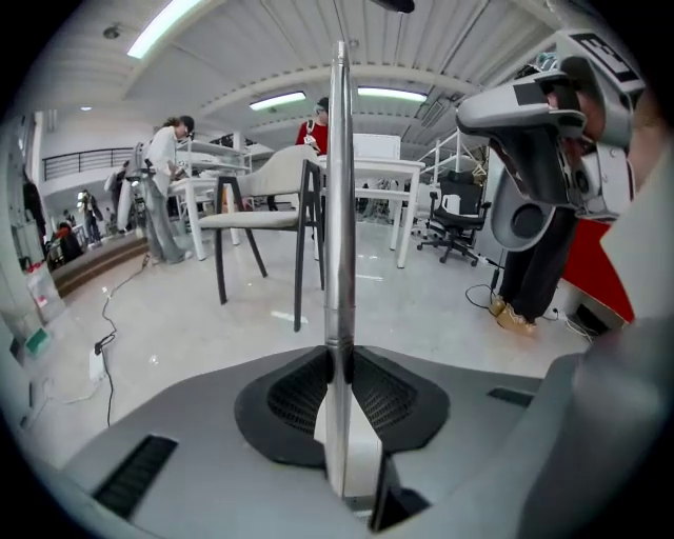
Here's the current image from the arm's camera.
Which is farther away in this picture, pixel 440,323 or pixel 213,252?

pixel 213,252

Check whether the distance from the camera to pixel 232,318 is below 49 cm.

no

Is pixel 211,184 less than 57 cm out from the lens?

no

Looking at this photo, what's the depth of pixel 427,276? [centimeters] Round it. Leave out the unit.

112

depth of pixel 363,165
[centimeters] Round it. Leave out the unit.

96

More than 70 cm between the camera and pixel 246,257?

yes

